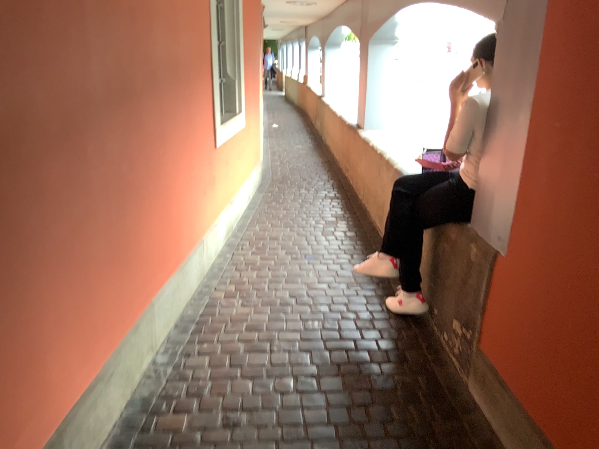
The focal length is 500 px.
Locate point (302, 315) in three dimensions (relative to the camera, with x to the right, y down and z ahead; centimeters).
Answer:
(4, 50, 273)

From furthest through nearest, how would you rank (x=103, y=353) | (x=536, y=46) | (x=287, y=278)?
1. (x=287, y=278)
2. (x=103, y=353)
3. (x=536, y=46)

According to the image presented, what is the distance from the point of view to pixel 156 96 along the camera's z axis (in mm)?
2230

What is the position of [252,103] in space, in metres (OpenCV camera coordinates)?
(-0.41, -1.18, 4.80)

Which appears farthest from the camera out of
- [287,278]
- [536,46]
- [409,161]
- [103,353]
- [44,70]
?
[409,161]

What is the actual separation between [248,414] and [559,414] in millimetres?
1111

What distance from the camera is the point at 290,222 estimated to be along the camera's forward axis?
4250 mm

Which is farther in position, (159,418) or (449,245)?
(449,245)

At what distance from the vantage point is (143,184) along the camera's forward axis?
212 cm

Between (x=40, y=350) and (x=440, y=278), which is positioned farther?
(x=440, y=278)

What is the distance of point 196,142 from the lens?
2900 millimetres

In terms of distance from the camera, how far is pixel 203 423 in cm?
192

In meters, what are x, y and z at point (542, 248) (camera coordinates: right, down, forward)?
(0.81, 0.08, 1.61)

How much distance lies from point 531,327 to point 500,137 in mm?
717

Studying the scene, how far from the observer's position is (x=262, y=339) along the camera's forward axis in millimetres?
2502

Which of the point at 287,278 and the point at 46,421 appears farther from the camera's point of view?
the point at 287,278

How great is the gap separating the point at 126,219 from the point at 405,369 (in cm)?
139

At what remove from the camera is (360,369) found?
7.43 ft

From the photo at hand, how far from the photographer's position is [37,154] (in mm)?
1345

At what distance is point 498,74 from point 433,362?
130 centimetres

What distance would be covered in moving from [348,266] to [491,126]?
1.59m

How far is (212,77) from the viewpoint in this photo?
3.30m

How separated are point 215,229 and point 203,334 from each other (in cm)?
101
